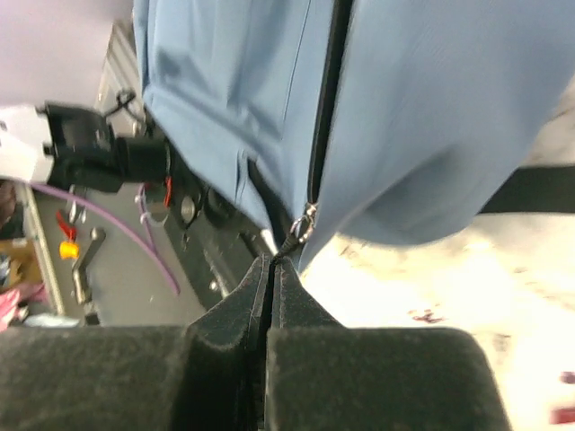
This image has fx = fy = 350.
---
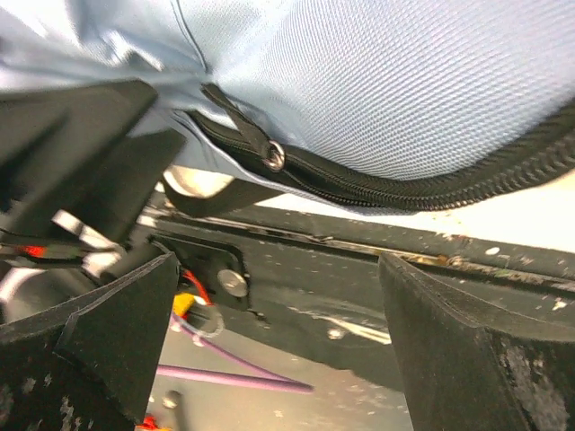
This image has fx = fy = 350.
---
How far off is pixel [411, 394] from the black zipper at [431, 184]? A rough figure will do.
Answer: 3 in.
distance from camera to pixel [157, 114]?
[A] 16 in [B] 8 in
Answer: [B]
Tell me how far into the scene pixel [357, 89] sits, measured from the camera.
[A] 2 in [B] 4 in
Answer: [B]
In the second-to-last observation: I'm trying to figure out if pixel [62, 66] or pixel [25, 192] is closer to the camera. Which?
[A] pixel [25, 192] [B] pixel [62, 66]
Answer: [B]
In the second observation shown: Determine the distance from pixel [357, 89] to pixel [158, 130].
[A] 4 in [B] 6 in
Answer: [B]
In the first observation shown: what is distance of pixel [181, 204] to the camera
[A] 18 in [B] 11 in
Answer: [A]
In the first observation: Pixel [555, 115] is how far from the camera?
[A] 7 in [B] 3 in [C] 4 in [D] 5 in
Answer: [A]
